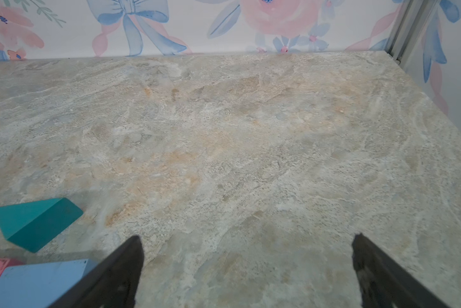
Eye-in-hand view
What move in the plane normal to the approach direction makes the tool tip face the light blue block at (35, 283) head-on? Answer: Left: 15.4 centimeters / down: 7.4 centimeters
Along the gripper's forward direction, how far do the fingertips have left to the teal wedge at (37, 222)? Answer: Around 5.8 centimeters
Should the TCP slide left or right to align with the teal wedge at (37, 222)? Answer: Left
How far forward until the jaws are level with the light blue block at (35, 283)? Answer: Around 2.4 centimeters
